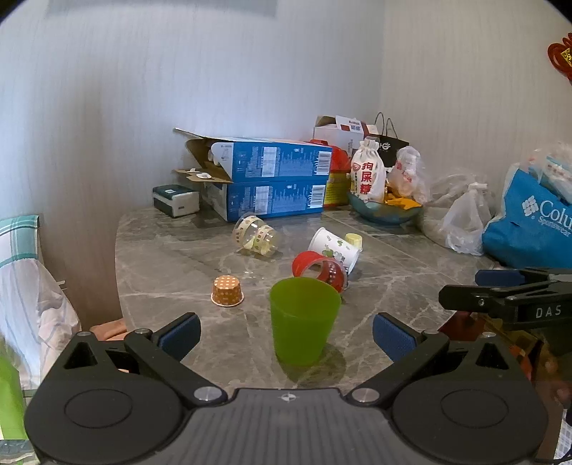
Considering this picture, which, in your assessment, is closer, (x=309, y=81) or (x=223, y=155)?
(x=223, y=155)

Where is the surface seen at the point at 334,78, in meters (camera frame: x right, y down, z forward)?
(0.205, -0.742, 0.937)

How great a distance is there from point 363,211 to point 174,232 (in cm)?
51.8

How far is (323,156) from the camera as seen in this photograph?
0.738 m

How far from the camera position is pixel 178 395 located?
59 mm

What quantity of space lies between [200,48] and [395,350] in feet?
3.007

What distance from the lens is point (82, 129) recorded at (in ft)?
1.760

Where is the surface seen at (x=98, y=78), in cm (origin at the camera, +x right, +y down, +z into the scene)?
(-53.6, -50.4, 49.4)

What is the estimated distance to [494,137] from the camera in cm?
72.1

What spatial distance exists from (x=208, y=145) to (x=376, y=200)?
0.533 metres

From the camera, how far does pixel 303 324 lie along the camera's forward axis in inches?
9.86

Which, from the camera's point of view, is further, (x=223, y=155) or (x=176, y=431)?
(x=223, y=155)

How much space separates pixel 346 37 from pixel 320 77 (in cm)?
27.3

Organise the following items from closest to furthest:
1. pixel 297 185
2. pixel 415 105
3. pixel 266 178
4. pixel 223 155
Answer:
pixel 223 155
pixel 266 178
pixel 297 185
pixel 415 105

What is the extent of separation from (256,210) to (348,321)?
0.428 metres

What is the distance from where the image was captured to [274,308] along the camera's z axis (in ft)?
0.836

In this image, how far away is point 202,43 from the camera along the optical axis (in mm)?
616

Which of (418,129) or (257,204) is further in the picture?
(418,129)

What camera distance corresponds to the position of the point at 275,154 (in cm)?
65.2

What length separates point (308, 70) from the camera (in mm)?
862

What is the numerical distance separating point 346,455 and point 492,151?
1152mm

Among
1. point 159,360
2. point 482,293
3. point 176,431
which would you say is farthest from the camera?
point 482,293

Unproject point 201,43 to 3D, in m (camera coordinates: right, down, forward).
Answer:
(-0.265, -0.662, 0.616)
